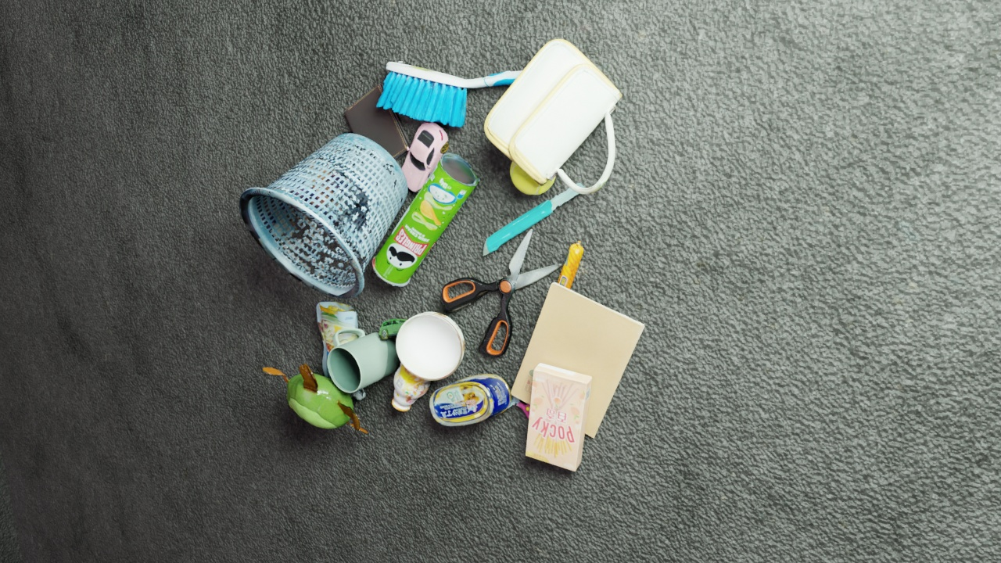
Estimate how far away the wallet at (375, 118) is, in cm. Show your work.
Opposite edges: (361, 98), (397, 159)
Real size ≈ 11.7 cm
Size in the image = √((397 - 361)² + (159 - 98)²) = 71 px
Focal length ≈ 720 px
Distance = focal length × real size / size in the image = 720 × 11.7 / 71 = 118.6 cm
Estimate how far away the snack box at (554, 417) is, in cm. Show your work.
Opposite edges: (562, 368), (550, 464)
Real size ≈ 14.7 cm
Size in the image = √((562 - 550)² + (464 - 368)²) = 97 px
Distance = focal length × real size / size in the image = 720 × 14.7 / 97 = 109.1 cm
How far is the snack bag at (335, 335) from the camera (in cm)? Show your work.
Opposite edges: (345, 303), (355, 399)
Real size ≈ 18.2 cm
Size in the image = √((355 - 345)² + (399 - 303)²) = 97 px
Distance = focal length × real size / size in the image = 720 × 18.2 / 97 = 135.1 cm
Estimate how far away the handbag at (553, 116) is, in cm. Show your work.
Opposite edges: (510, 84), (612, 169)
Real size ≈ 17.4 cm
Size in the image = √((612 - 510)² + (169 - 84)²) = 133 px
Distance = focal length × real size / size in the image = 720 × 17.4 / 133 = 94.2 cm
